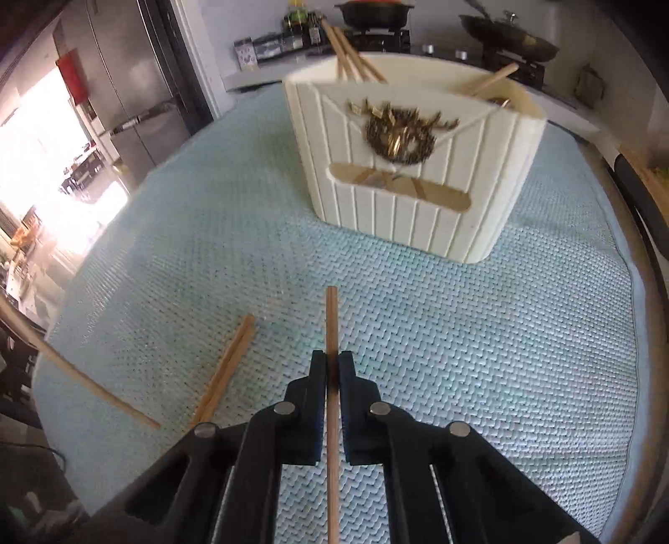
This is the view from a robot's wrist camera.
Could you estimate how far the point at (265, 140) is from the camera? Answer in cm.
Depth: 32.5 cm.
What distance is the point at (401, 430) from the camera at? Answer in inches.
Around 2.6 in.
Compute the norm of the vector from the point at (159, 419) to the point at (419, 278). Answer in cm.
22.9 cm or so.
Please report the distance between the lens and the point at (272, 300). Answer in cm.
About 18.7 cm from the camera.
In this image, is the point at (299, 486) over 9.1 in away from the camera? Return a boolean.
false
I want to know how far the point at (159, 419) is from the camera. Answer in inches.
About 5.9 in.
